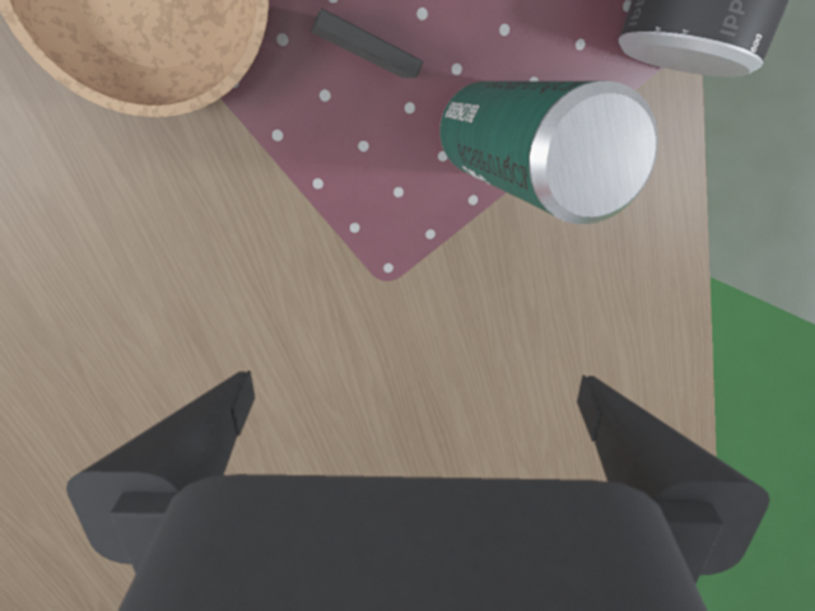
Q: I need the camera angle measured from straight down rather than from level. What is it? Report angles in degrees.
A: 26
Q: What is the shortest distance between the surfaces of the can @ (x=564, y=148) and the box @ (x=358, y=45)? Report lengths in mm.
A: 29
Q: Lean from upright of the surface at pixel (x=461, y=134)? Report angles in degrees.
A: 0
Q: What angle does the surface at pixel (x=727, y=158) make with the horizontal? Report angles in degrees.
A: 90
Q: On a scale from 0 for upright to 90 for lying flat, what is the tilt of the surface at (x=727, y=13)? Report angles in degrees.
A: 70
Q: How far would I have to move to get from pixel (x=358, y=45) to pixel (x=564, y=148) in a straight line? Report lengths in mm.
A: 121
